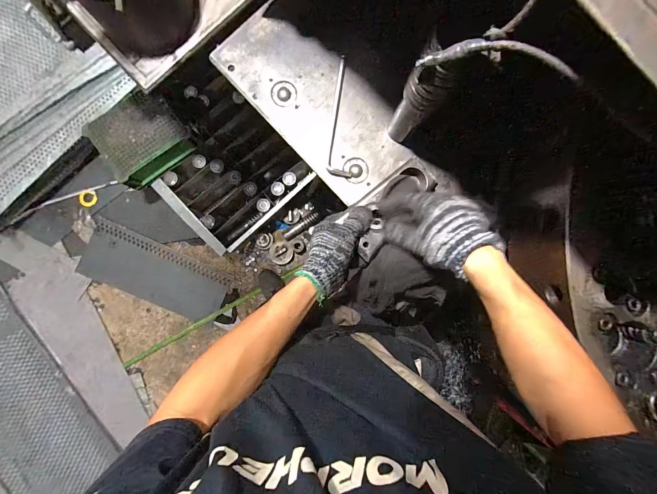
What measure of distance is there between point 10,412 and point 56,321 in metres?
0.478

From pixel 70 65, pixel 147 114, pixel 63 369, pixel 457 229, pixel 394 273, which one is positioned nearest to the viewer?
pixel 457 229

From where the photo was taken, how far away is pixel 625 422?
0.267 meters

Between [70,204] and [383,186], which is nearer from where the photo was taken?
[383,186]

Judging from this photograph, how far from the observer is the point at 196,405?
0.985 feet

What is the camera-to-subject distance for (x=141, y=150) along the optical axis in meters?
1.069

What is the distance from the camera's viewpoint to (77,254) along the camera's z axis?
4.406ft

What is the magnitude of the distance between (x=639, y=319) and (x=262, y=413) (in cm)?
44.6

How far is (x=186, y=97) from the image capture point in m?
1.162

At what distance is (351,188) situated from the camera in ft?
1.554

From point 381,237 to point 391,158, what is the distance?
13.8 cm

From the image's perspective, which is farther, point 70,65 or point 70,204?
point 70,204

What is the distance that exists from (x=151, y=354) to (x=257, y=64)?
1.431 meters

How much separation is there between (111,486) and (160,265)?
1.387 meters

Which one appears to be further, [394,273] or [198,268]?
[198,268]

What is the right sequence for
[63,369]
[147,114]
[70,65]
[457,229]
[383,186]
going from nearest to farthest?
[457,229] → [383,186] → [147,114] → [70,65] → [63,369]

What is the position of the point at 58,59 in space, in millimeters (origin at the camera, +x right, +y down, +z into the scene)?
(-1079, -749, 1133)

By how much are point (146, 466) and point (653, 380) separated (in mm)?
548

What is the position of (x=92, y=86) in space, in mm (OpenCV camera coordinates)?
(-963, -654, 1159)

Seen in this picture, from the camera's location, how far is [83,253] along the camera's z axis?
133.9 centimetres

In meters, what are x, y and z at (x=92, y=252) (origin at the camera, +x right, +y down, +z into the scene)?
(-1.120, 0.024, 1.349)

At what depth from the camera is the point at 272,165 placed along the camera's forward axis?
1.272m

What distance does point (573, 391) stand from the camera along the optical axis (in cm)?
27.8
